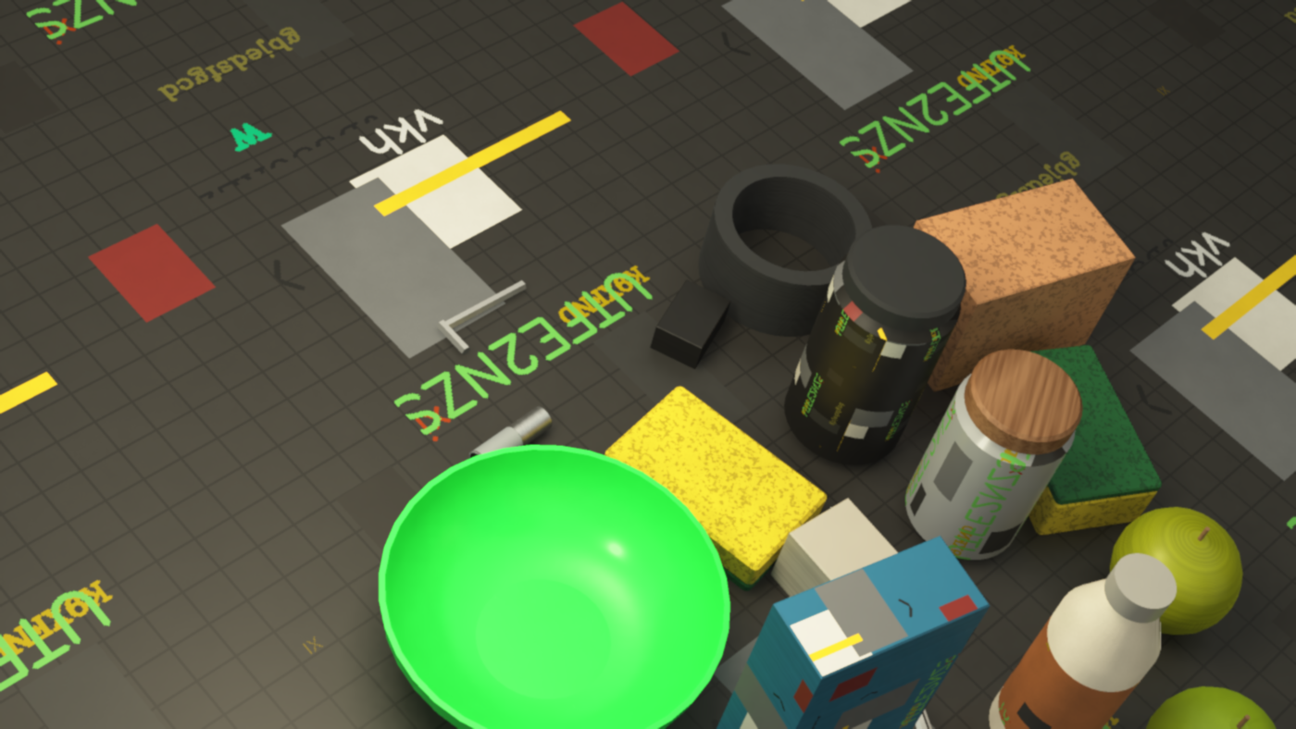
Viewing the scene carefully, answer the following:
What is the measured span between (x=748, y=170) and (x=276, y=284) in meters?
0.290

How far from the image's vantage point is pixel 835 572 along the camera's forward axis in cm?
95.2

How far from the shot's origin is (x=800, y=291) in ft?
3.514

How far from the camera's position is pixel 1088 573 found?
103.5 centimetres

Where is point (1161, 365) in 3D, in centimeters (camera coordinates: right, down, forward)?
(32.0, 0.1, 114.5)

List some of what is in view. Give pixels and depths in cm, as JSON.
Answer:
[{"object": "bottle", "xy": [1090, 651], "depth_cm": 87.0}, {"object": "sponge", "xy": [721, 482], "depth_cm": 99.7}]

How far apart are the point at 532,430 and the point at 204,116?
305mm

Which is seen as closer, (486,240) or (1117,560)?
(1117,560)

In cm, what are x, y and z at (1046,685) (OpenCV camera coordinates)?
(19.5, 15.7, 90.1)

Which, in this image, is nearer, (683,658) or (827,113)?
(683,658)

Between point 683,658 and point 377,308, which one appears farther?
point 377,308

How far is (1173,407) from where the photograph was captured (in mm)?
1125

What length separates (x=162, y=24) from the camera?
1.171 meters

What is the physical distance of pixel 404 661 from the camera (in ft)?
2.837

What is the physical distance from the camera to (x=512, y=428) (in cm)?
100.7

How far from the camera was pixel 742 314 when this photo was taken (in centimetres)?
109.7

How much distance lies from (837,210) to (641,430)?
0.686 feet

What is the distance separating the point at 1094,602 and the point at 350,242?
0.481 m
